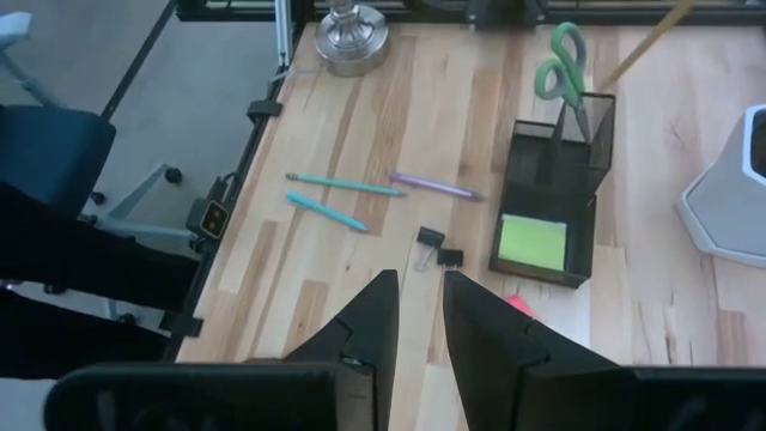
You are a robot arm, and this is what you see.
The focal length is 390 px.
Question: Estimate the position of the green-handled scissors with respect to the gripper's fingertips: three numbers x, y, z in centimetres, camera axes x right, y down, z forward.
Answer: (18.6, -17.8, 30.0)

